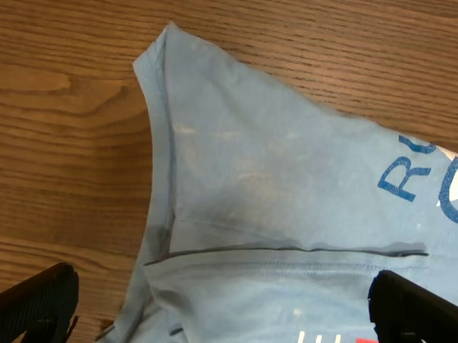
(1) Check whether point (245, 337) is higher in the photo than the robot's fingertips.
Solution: No
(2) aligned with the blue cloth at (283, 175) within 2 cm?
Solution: No
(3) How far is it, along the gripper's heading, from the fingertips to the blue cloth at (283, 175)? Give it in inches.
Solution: Approx. 4.8 in
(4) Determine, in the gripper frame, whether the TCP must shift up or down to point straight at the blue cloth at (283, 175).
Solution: Down
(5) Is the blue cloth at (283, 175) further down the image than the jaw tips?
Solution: No
